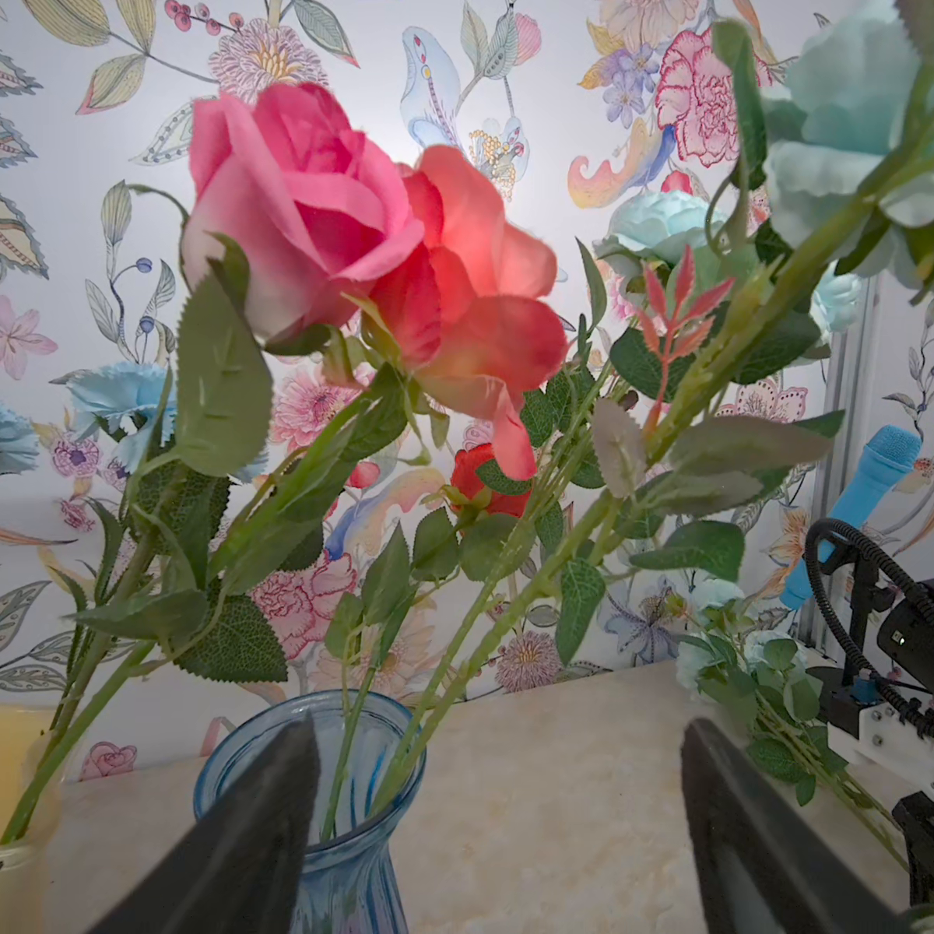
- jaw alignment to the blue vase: Left 66mm, down 174mm
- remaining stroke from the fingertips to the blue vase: 60mm
